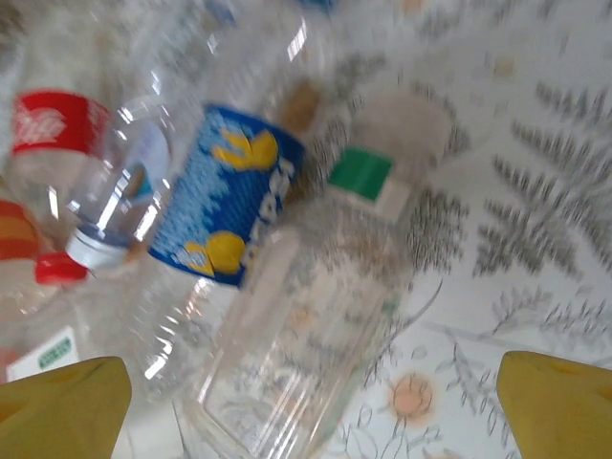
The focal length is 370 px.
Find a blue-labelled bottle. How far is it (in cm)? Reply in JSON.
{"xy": [262, 105], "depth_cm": 23.7}
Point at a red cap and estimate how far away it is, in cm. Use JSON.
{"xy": [55, 268], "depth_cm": 23.5}
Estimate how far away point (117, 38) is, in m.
0.318
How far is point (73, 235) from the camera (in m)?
0.230
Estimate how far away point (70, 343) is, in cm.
19.6
